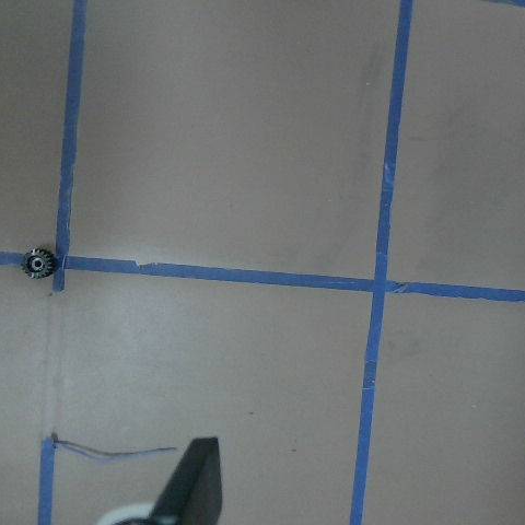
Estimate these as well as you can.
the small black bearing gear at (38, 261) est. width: 2.4 cm
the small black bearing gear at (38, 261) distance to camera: 38.1 cm
